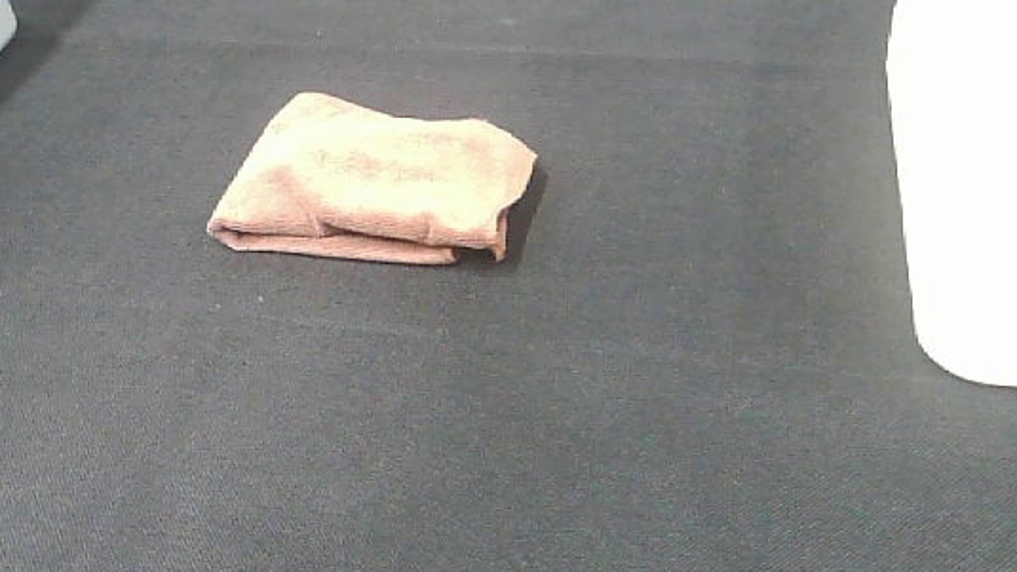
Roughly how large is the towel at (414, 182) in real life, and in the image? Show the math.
Actual span ≈ 16.9 cm
Endpoints: (241, 168), (523, 191)
Apparent span = √((523 − 241)² + (191 − 168)²) = 283 px
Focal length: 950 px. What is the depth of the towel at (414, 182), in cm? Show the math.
Depth = focal length × actual span / apparent span = 950 × 16.9 / 283 = 56.7 cm
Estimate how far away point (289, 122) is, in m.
0.593
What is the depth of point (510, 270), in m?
0.523
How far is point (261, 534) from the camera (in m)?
0.423
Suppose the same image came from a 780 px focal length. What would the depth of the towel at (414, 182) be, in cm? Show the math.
Depth = focal length × actual span / apparent span = 780 × 16.9 / 283 = 46.6 cm
